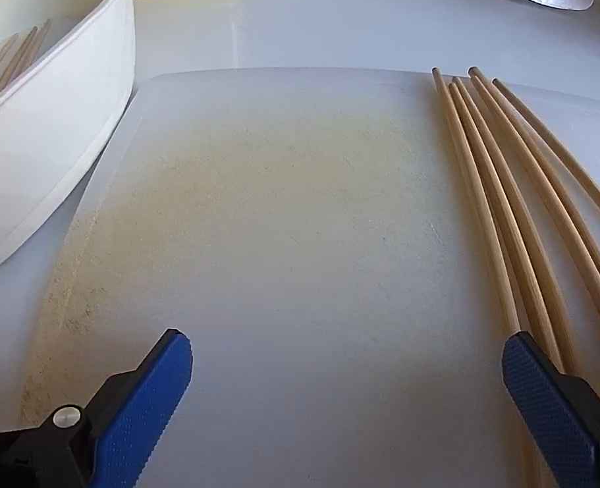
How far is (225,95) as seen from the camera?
0.664ft

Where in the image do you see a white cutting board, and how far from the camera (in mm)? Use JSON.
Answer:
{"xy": [282, 243], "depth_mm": 150}

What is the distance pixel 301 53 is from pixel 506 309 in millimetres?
195

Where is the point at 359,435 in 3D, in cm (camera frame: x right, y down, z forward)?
(1.7, 5.8, 11.2)

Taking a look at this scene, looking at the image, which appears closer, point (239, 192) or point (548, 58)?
point (239, 192)

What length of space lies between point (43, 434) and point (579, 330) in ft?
0.546

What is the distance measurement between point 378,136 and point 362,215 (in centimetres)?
4.7

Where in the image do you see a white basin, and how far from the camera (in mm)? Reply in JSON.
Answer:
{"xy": [18, 190], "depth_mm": 139}

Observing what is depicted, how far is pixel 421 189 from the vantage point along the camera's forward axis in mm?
161

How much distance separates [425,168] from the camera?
16.7 cm

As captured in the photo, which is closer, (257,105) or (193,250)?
(193,250)

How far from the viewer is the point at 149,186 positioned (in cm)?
16.9

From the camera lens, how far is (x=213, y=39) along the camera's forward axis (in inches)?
9.96

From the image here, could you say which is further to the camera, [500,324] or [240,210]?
[240,210]

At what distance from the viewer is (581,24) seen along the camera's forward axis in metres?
0.288

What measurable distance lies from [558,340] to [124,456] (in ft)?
0.456

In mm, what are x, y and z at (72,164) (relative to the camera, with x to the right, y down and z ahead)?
(-108, -35, 166)

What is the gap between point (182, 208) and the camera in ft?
0.531

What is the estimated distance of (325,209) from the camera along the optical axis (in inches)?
6.22
